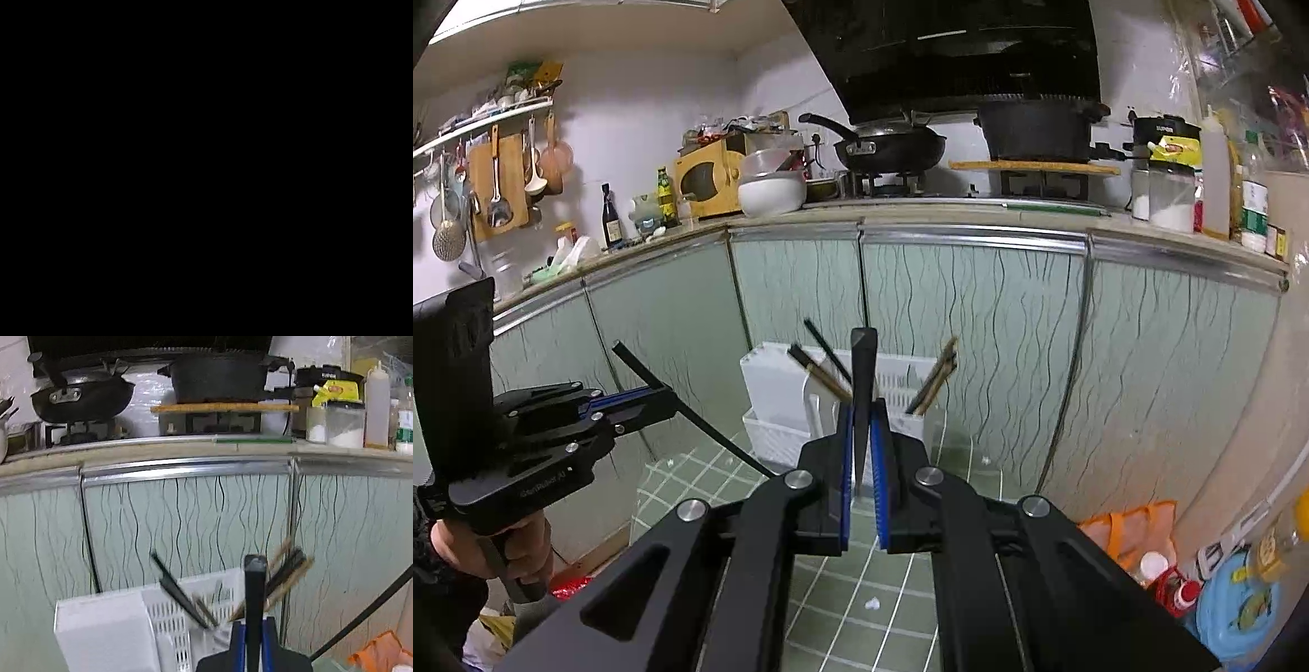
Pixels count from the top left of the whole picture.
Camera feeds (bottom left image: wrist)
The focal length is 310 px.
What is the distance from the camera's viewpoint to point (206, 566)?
689mm

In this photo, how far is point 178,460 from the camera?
2.055 ft

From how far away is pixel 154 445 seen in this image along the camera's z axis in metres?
0.636

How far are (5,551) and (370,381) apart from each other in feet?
3.312

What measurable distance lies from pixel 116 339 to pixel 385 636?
4.294 feet

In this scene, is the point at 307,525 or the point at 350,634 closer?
the point at 307,525

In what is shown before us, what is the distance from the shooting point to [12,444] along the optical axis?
0.751 metres

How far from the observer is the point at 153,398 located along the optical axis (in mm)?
1135

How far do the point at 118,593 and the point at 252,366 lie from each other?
28.46 inches

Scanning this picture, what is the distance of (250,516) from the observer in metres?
0.671

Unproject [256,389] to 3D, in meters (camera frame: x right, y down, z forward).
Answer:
(0.135, -0.336, 0.856)

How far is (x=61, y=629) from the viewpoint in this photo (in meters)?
0.275

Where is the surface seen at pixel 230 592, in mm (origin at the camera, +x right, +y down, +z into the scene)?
(31, 118, 401)

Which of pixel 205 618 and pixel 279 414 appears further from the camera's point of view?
pixel 279 414

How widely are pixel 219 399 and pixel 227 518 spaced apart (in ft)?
1.171

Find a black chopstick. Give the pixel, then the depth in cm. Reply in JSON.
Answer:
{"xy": [253, 616], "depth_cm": 10.0}

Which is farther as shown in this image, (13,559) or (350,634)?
(350,634)

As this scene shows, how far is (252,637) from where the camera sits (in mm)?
105
